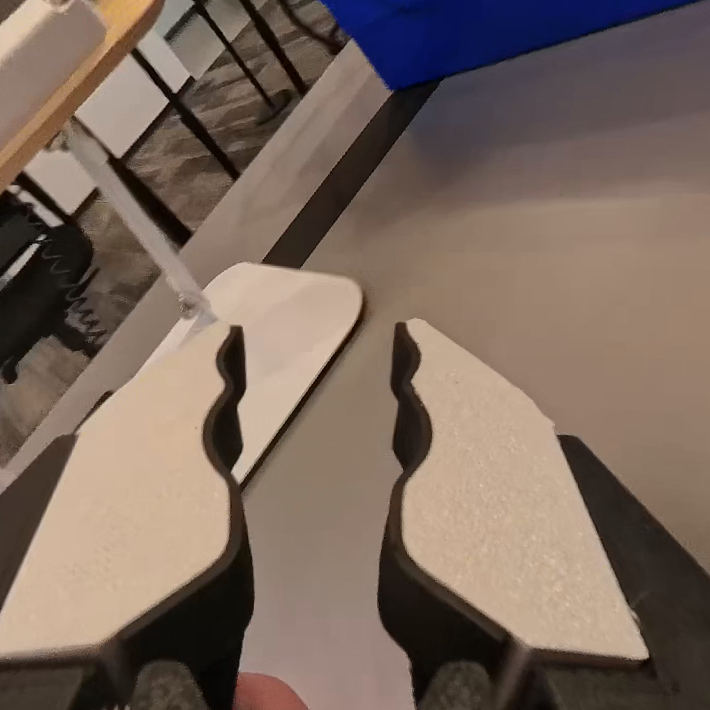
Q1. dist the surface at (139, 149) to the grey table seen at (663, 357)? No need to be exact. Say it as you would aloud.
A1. four hundred eighty-two centimetres

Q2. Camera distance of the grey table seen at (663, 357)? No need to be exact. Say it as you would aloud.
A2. nineteen centimetres

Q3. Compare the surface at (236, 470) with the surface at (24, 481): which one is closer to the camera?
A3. the surface at (24, 481)

